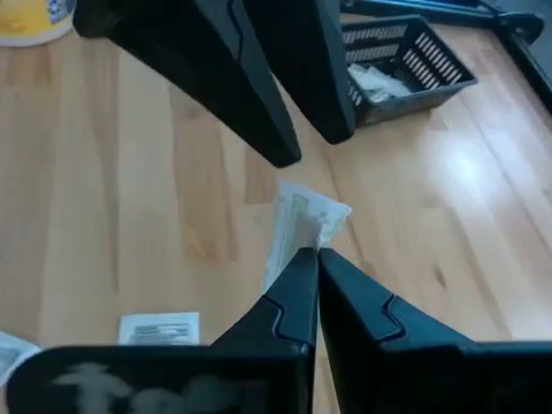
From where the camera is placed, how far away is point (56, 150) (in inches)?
11.91

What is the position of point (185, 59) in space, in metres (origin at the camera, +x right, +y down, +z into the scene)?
(-0.028, -0.045, 0.115)

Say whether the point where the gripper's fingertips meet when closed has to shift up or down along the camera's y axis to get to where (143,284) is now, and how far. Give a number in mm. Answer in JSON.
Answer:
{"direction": "down", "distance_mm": 36}

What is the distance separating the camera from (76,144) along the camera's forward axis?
1.013 feet

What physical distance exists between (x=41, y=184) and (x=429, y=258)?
1.056 feet

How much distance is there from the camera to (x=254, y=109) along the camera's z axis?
0.115 meters

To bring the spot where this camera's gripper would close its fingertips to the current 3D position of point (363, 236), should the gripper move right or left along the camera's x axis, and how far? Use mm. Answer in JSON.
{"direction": "right", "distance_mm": 63}

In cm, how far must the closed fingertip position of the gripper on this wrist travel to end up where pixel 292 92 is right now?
7.3

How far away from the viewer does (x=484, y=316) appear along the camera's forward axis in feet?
1.026

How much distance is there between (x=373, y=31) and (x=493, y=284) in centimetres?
29.1

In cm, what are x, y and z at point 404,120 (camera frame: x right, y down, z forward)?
(14.4, -9.8, 41.5)

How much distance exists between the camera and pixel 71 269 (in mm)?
260

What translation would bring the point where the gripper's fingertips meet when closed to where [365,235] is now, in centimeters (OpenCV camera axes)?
(6.4, 0.7, 21.8)

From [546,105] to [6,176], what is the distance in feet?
2.024

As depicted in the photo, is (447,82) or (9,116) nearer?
(9,116)

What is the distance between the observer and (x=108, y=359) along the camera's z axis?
35mm

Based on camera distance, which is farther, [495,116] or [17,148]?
[495,116]

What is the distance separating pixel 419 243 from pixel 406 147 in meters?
0.112

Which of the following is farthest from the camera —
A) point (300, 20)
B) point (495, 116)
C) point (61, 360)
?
point (495, 116)

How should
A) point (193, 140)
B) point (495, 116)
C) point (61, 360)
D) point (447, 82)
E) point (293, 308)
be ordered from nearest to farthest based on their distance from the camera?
1. point (61, 360)
2. point (293, 308)
3. point (193, 140)
4. point (447, 82)
5. point (495, 116)

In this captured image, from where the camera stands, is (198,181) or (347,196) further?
(347,196)

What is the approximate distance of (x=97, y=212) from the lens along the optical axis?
284mm

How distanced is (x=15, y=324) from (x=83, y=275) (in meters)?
0.046

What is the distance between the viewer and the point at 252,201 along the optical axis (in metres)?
0.319

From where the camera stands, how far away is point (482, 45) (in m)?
0.538

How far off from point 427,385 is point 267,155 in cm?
9.0

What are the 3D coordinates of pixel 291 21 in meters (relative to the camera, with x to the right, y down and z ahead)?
(0.006, -0.068, 0.135)
